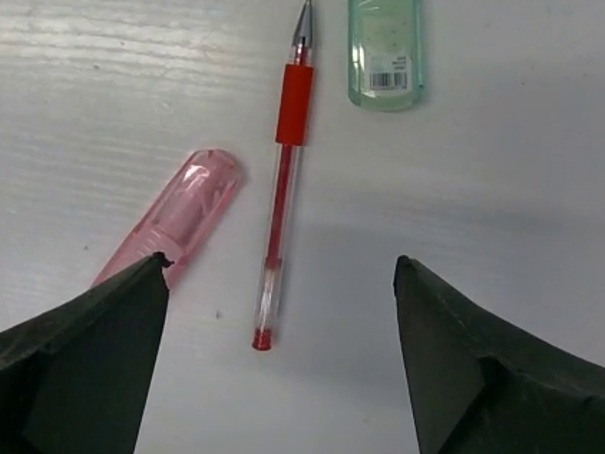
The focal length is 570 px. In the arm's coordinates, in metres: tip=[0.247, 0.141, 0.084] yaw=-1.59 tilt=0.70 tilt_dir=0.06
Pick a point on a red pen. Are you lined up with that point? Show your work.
Red pen: pixel (283, 189)
Spot straight below the gripper: (299, 216)
Error right in the picture ≈ -0.006 m
Error up in the picture ≈ 0.011 m
Picture right, in the arm's axes = (cos(yaw), sin(yaw)) = (cos(-1.59), sin(-1.59)) = (-0.019, -1.000)
Picture up, in the arm's axes = (-sin(yaw), cos(yaw)) = (1.000, -0.019)
Move = error right · picture right + error up · picture up = -0.006 · (-0.019, -1.000) + 0.011 · (1.000, -0.019) = (0.011, 0.006) m
Goal = tip + move = (0.247, 0.141) + (0.011, 0.006) = (0.258, 0.147) m
Distance to move = √(0.011² + 0.006²) = 0.013 m
Lined up (within 0.02 m)? 0.013 < 0.02, so yes
